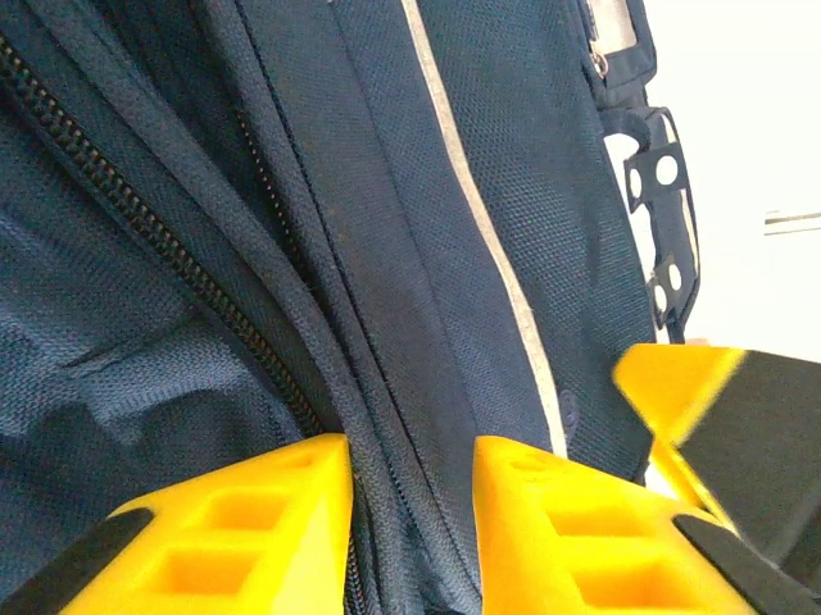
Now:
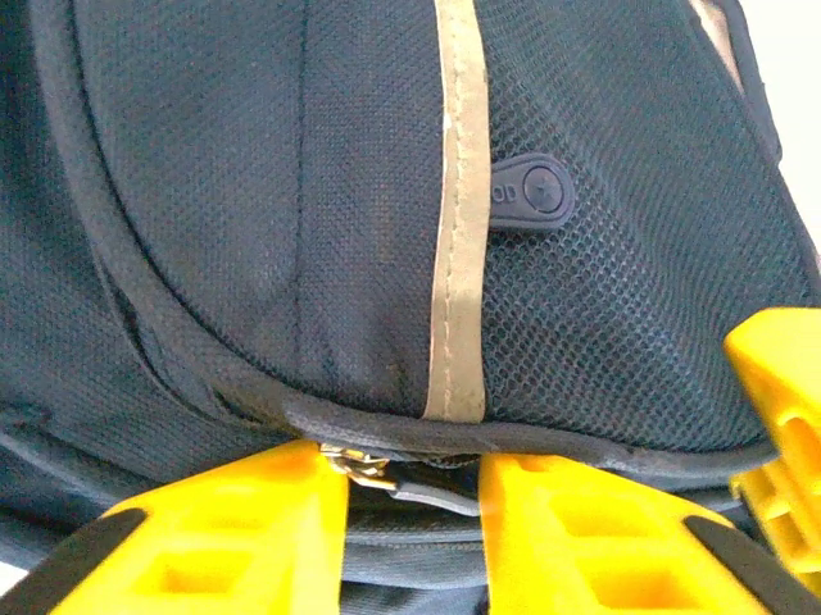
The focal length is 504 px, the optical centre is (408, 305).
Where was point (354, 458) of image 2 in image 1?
moved
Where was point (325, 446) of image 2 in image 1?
moved
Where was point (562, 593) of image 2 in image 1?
on the gripper
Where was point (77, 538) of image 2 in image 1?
on the gripper
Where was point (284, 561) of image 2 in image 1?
on the gripper
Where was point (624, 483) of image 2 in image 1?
on the gripper
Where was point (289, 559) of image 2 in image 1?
on the gripper
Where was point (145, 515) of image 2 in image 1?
on the gripper
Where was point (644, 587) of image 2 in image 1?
on the gripper
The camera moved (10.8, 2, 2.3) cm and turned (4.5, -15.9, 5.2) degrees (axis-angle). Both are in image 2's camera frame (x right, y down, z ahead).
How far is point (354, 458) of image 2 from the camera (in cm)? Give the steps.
Same point in image 1: it moved, so can't triangulate
Estimated depth ~ 8.3 cm
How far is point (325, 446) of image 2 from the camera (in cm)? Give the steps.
Same point in image 1: it moved, so can't triangulate
Estimated depth ~ 8.0 cm
